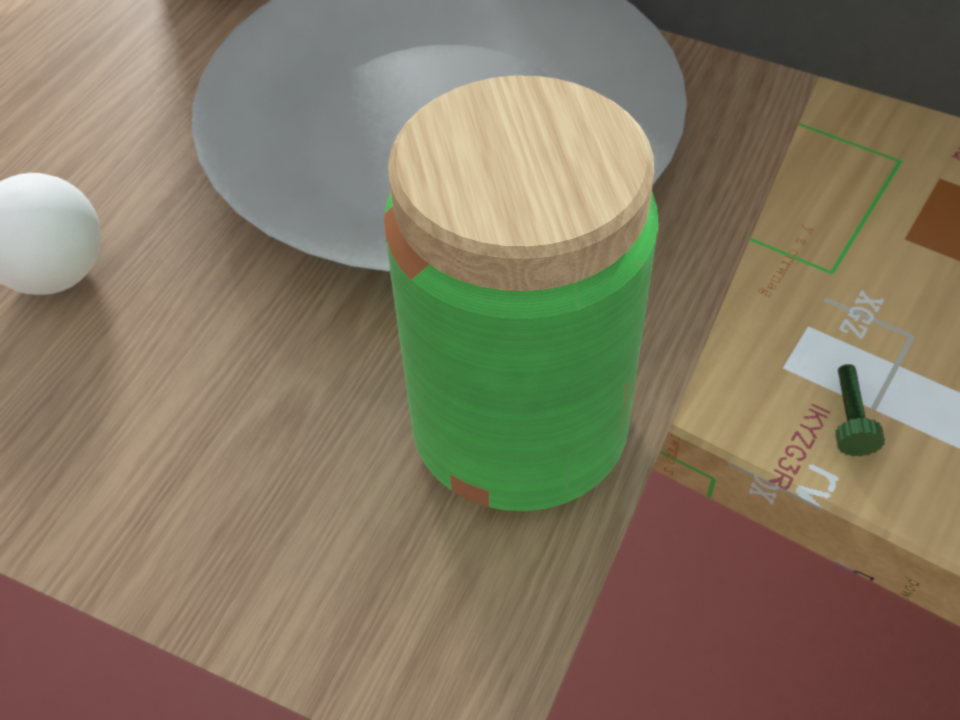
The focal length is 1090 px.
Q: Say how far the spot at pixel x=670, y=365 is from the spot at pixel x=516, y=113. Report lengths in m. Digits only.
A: 0.129
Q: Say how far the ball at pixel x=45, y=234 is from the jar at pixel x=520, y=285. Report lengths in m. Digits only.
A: 0.196
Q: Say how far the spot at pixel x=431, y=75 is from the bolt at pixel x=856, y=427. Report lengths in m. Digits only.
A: 0.234
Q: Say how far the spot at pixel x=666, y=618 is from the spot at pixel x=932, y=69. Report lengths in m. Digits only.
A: 0.623
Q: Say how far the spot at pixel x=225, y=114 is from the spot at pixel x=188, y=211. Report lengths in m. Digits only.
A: 0.042
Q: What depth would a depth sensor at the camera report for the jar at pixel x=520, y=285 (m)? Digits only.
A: 0.253
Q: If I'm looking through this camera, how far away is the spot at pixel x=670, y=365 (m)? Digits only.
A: 0.370
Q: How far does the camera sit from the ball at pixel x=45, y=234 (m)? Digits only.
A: 0.368
